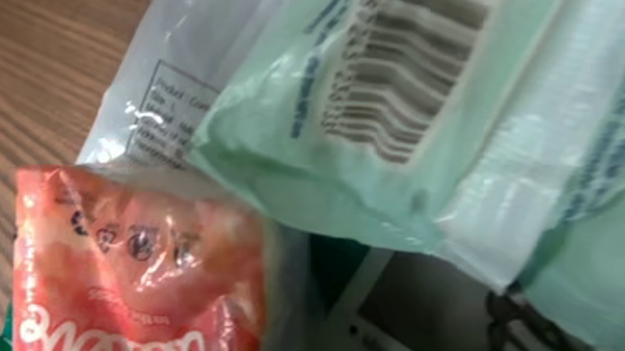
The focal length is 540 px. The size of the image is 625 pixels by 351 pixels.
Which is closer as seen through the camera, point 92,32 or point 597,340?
point 597,340

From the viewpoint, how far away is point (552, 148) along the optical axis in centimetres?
6.2

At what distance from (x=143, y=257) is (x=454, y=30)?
0.192ft

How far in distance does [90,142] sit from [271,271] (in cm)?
6.2

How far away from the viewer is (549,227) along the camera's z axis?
0.064m

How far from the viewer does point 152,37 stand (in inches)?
4.42

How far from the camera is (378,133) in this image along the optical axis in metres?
0.067

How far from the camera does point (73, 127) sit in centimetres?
14.9

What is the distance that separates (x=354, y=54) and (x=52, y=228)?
0.206 ft

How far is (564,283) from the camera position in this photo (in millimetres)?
69

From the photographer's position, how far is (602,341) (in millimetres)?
72

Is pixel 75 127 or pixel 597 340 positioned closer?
pixel 597 340

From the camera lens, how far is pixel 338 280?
0.332 feet

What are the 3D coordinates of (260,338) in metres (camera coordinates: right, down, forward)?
(-0.008, 0.026, 0.083)

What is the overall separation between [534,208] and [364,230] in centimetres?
2.3

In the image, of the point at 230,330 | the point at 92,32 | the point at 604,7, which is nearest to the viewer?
the point at 604,7

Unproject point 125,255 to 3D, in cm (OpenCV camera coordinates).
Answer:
(-3.2, 1.3, 8.8)

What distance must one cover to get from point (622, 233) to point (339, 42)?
1.48 inches

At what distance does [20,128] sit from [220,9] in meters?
0.091

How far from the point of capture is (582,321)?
0.238ft

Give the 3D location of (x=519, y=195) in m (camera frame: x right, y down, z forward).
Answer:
(0.024, 0.002, 0.065)

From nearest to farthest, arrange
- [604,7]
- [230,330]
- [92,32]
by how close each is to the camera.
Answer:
[604,7] < [230,330] < [92,32]

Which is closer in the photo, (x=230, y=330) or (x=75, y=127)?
(x=230, y=330)
